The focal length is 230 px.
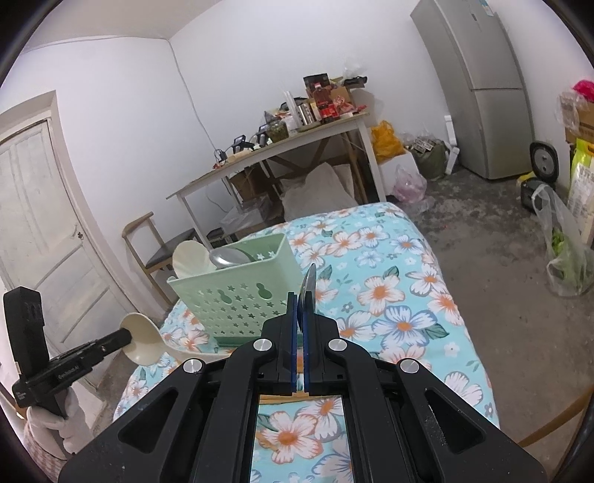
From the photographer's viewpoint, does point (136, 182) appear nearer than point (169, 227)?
Yes

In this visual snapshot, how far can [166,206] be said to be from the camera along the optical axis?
1692mm

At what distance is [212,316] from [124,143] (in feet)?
6.244

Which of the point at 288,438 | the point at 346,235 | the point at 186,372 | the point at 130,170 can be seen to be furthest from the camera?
the point at 130,170

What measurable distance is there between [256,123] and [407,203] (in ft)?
5.537

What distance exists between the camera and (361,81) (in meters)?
1.528

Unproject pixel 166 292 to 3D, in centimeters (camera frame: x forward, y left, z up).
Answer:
(153.1, 107.6, -37.4)

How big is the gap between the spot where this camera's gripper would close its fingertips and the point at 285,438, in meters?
0.171

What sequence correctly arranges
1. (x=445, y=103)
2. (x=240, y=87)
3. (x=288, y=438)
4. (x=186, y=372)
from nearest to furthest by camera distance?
(x=186, y=372), (x=288, y=438), (x=445, y=103), (x=240, y=87)

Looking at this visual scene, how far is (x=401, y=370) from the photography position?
6.3 centimetres

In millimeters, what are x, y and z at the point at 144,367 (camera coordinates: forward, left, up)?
(315, 309, -239)

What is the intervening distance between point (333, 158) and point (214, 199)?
126.7cm

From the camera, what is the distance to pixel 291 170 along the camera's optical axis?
2002 millimetres

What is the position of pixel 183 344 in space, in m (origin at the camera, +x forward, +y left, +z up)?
(0.342, 0.215, -0.179)

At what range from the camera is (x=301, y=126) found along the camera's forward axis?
126.9cm

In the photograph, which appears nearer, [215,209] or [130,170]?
[130,170]

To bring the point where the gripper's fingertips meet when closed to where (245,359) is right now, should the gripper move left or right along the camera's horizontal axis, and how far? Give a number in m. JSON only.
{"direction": "left", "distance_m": 0.021}

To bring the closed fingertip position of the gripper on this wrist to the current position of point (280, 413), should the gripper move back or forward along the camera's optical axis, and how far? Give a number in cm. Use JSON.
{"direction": "forward", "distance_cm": 7.3}

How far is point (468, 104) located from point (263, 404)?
206.6 centimetres

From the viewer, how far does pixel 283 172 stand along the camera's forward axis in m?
2.108

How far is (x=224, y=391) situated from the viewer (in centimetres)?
5.5

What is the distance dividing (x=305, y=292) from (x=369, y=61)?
2304 mm

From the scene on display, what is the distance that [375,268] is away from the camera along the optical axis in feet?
1.130

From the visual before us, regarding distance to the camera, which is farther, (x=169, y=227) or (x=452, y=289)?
(x=169, y=227)

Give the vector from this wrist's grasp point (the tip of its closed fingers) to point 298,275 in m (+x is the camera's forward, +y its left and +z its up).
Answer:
(0.141, 0.007, -0.001)

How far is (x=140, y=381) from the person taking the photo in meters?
0.289

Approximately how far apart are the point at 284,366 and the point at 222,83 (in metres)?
2.712
